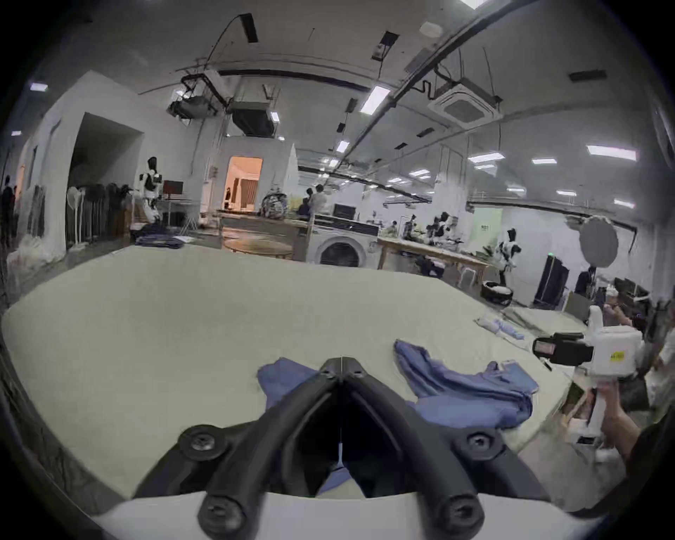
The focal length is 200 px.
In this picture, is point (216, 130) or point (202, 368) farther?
point (216, 130)

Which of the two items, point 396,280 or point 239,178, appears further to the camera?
point 239,178

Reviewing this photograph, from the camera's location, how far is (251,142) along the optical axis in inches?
206.14

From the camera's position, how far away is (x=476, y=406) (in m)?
0.279

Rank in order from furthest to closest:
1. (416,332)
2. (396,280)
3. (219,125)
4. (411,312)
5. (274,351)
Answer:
(219,125) → (396,280) → (411,312) → (416,332) → (274,351)

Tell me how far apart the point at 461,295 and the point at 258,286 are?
114.1 cm

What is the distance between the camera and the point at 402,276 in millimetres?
1280

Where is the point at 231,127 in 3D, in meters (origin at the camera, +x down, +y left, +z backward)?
(-4.698, 3.467, -4.855)

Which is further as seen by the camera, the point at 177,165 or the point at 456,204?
the point at 456,204

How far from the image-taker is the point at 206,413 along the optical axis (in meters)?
0.206

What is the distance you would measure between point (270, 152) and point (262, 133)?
2.205 ft

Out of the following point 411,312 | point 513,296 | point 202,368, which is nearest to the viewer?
point 202,368

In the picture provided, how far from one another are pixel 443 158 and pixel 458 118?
3.868 metres

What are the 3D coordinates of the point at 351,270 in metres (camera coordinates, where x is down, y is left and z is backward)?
(0.002, -0.077, -1.165)

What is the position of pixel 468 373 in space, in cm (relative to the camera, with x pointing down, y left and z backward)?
(26.7, -33.9, -40.3)

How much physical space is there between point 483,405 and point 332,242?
1.545 metres

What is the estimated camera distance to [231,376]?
0.957ft

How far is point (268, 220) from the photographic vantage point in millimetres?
1626

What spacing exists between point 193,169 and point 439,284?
21.913 ft

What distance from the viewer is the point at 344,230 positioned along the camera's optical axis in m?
1.673

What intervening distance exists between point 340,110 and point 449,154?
14.498 ft

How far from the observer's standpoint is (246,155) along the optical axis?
5343mm

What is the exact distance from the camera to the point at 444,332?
60.4 cm
